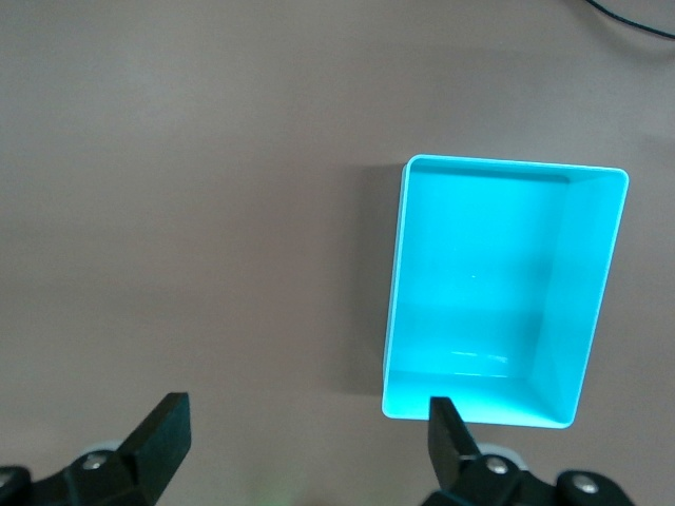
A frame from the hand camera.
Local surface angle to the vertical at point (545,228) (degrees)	90°
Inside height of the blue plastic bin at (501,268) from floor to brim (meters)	0.095 m
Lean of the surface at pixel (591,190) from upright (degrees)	2°
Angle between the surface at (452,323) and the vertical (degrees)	90°
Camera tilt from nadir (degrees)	13°
